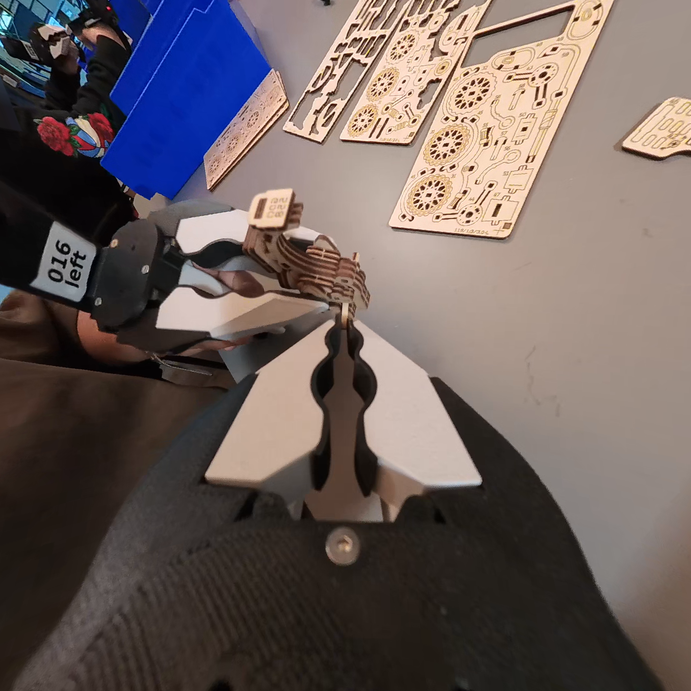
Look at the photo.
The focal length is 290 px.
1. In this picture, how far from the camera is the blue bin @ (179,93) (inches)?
15.3
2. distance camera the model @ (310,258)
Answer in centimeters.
13.9
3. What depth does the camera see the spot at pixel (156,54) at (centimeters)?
49.0
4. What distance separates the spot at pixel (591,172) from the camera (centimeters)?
16.4
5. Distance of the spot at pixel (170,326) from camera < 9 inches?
yes
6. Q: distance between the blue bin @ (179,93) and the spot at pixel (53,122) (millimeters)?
624
